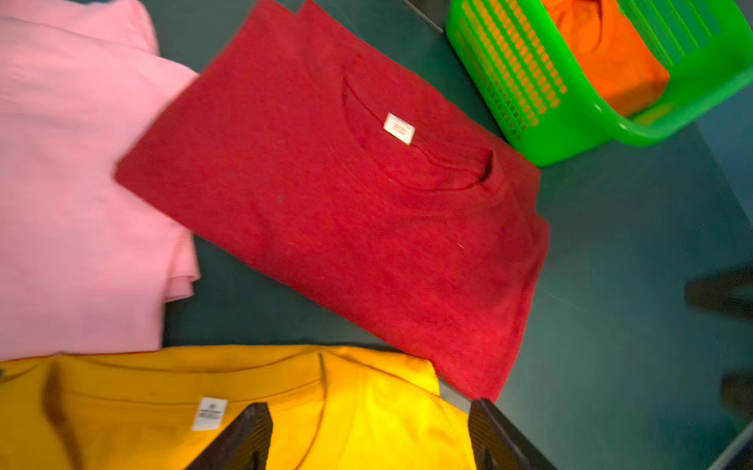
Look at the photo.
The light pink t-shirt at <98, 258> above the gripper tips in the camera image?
Yes.
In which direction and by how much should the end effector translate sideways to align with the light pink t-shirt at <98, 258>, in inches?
Left: 6.1 inches.
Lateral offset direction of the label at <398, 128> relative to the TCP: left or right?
Right.
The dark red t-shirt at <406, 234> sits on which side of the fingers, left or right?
Right.
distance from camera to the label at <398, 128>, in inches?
Approx. 9.1 inches.
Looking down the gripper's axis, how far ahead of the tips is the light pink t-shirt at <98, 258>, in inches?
Approx. 2.6 inches.
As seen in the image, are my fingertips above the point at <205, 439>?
Yes.
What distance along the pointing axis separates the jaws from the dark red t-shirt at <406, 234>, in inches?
Approx. 5.0 inches.
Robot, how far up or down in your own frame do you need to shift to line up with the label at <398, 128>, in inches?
Up: 2.7 inches.
